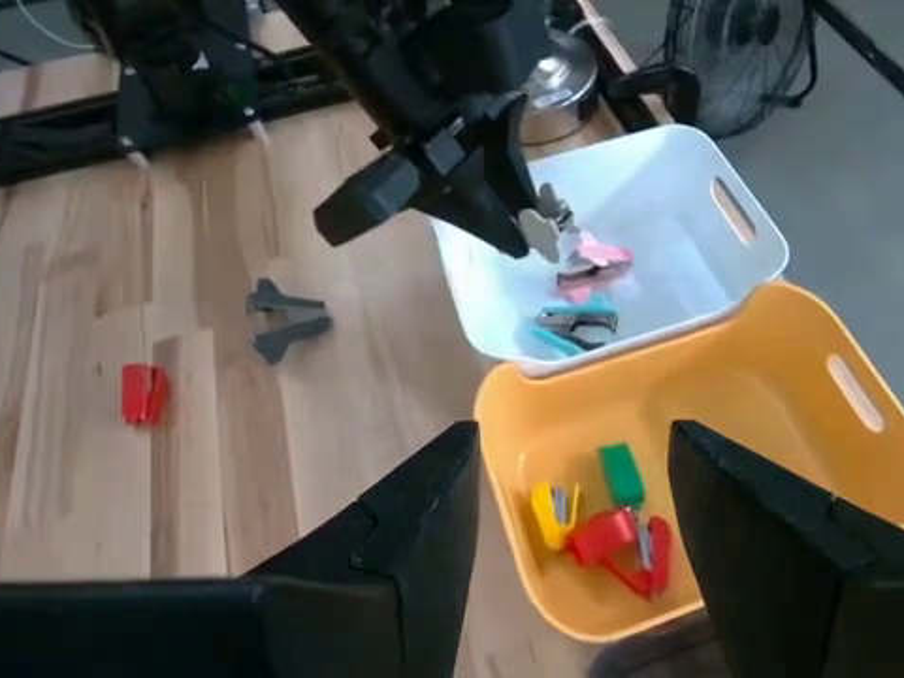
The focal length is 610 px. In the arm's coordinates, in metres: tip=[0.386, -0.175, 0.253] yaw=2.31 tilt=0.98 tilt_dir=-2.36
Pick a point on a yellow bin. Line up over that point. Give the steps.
Yellow bin: pixel (854, 407)
Where the gripper would land: (581, 629)
Error right in the image ≈ 0.154 m
Error up in the image ≈ 0.111 m
Image right, in the arm's axes = (cos(yaw), sin(yaw)) = (cos(2.31), sin(2.31)) = (-0.674, 0.739)
Image up, in the arm's axes = (-sin(yaw), cos(yaw)) = (-0.739, -0.674)
Move = error right * image right + error up * image up = 0.154 * (-0.674, 0.739) + 0.111 * (-0.739, -0.674) = (-0.186, 0.039) m
Goal = tip + move = (0.386, -0.175) + (-0.186, 0.039) = (0.200, -0.136) m
Distance to move = sqrt((-0.186)^2 + 0.039^2) = 0.190 m
Already lined up (within 0.02 m)? 0.190 >= 0.02, so no
